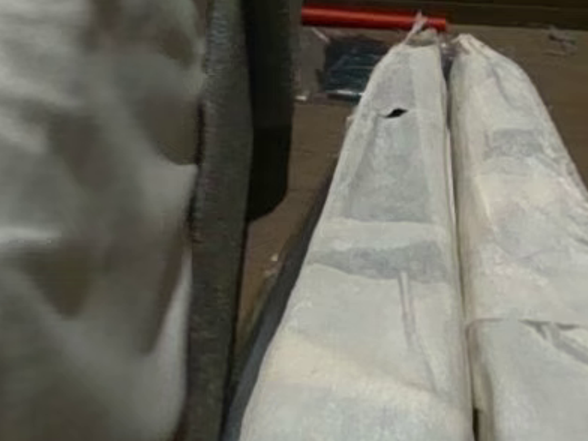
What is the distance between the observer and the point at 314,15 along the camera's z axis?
1.015 meters

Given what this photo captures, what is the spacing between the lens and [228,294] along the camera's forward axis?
674 mm

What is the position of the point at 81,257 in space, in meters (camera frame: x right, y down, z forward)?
(-0.066, 0.011, 0.313)

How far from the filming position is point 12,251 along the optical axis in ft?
0.846

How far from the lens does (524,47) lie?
3.260 ft

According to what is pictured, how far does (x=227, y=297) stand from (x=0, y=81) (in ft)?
1.326

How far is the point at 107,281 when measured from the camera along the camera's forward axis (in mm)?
349

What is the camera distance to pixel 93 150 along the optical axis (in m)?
0.317

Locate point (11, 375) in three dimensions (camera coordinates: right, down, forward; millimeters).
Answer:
(-73, 40, 264)

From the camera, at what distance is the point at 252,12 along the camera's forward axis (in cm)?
68.1

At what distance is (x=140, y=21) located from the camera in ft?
1.236

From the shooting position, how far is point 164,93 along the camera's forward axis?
1.403ft

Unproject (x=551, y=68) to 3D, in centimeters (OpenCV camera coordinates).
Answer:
(26.4, -15.6, 97.8)
